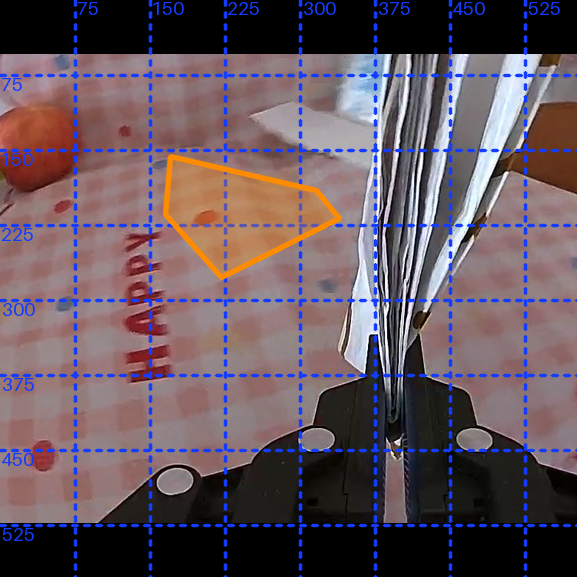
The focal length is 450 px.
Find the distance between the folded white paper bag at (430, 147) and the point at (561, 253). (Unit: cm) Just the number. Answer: 23.7
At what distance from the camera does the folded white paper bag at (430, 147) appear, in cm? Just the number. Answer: 8.3
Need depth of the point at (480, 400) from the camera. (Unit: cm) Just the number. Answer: 19.0
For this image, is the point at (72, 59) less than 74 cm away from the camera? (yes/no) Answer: yes
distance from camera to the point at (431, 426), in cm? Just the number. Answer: 8.1
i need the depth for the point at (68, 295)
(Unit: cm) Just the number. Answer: 24.3
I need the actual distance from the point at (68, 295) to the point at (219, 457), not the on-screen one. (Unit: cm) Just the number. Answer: 13.5
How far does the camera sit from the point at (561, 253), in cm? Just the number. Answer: 26.3
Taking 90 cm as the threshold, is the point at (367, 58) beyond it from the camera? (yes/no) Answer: no
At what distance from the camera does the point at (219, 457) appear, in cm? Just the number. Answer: 17.5
